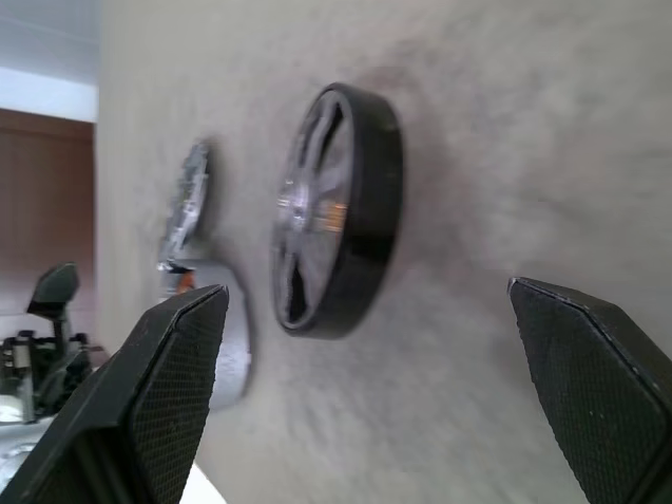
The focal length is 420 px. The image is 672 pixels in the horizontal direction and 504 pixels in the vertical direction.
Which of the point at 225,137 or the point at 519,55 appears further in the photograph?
the point at 225,137

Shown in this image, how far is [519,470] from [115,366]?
101 mm

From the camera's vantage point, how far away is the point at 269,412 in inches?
8.97

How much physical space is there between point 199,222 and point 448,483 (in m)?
0.247

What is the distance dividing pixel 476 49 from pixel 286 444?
0.197 m

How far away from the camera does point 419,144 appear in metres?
0.135

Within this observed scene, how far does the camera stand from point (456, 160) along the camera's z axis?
0.124 meters

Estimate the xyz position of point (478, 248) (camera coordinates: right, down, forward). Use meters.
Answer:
(0.041, -0.001, 0.118)

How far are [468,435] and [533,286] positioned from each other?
52mm

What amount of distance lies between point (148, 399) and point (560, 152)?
0.102 meters

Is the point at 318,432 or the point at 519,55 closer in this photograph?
the point at 519,55

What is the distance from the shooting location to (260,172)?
23.0 cm

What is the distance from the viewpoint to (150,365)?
2.49 inches

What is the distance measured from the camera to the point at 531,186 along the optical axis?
10.6 centimetres

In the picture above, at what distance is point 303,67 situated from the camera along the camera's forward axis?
0.629 ft

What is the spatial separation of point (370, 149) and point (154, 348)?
84 mm

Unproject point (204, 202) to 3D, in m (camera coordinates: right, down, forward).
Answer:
(-0.096, -0.036, 0.301)

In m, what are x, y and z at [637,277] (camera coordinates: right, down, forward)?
(0.064, 0.005, 0.088)

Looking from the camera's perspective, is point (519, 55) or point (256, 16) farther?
point (256, 16)

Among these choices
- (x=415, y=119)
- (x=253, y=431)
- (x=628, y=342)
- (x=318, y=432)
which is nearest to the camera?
(x=628, y=342)

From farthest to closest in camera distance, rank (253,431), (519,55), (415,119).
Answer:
(253,431), (415,119), (519,55)

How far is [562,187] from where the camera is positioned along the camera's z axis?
0.327 ft

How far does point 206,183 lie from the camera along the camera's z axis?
282 millimetres
